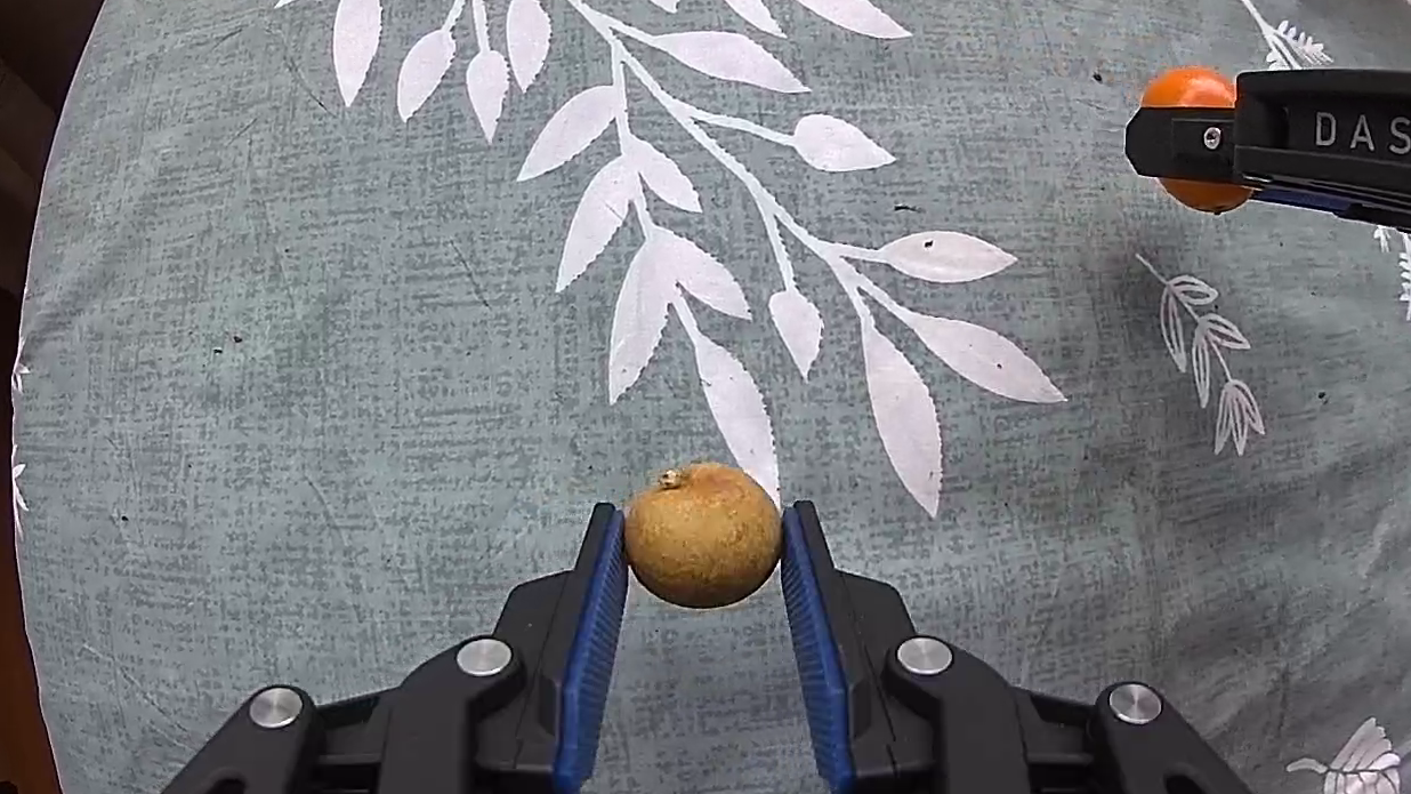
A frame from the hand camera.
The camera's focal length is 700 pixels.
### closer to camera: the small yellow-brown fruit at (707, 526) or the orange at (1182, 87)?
The small yellow-brown fruit.

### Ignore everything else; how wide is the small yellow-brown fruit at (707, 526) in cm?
2.6 centimetres.

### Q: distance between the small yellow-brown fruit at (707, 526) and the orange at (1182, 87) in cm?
16.4 centimetres.

